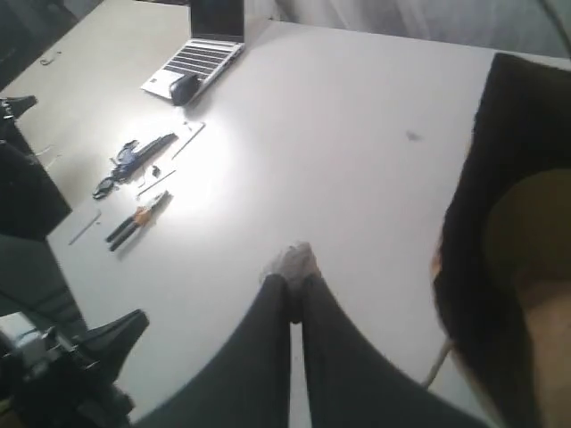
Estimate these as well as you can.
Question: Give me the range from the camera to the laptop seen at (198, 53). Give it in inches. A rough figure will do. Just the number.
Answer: 46

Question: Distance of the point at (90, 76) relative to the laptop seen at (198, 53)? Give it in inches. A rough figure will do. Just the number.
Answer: 21

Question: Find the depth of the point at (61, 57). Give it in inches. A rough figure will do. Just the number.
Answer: 70

